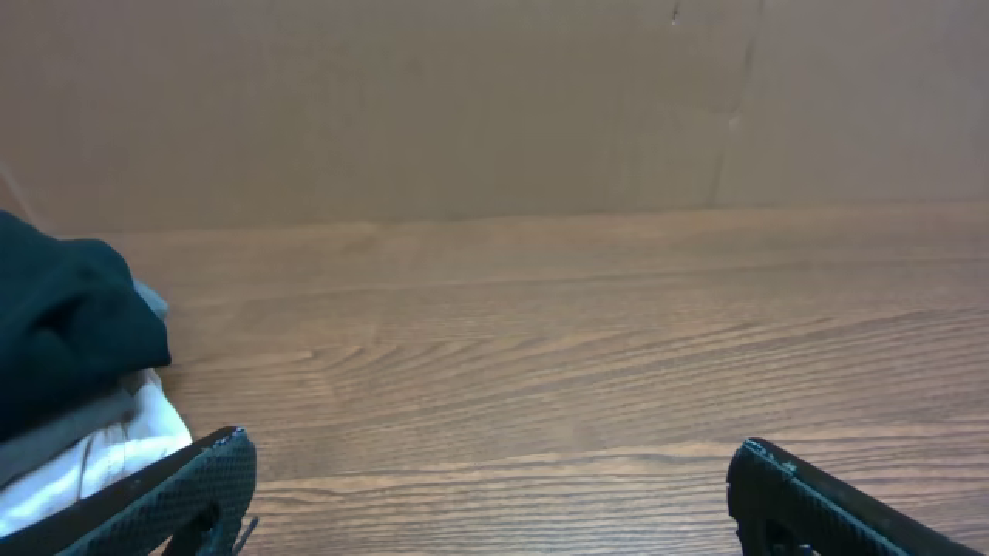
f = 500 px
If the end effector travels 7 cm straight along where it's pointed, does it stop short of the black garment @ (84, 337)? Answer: Yes
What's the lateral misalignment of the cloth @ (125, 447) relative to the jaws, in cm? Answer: 20.3 cm left
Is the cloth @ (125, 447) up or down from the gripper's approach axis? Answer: Down
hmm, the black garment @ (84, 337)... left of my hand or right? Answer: Left
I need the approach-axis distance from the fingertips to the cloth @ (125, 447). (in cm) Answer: ~13.3 cm
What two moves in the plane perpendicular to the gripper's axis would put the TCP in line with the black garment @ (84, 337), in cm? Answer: 19.6 cm left / 5.7 cm down
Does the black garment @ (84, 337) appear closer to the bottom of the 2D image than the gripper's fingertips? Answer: No
